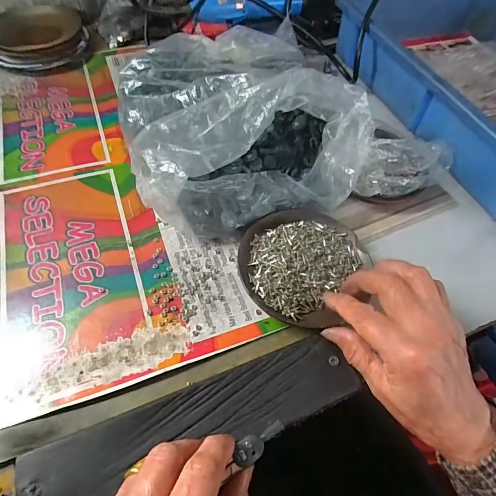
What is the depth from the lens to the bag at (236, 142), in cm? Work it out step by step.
Edge pixels: (121, 127), (372, 127)
Physical size across the view: about 27.1 cm
Apparent size = 372 - 121 = 251 px
Focal length: about 350 px
Depth = focal length * physical size / apparent size = 350 * 27.1 / 251 = 37.8 cm
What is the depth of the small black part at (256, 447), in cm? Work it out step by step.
Edge pixels: (278, 419), (238, 467)
Physical size across the view: about 3.7 cm
Apparent size = sqrt((278 - 238)^2 + (467 - 419)^2) = 62 px
Depth = focal length * physical size / apparent size = 350 * 3.7 / 62 = 20.9 cm
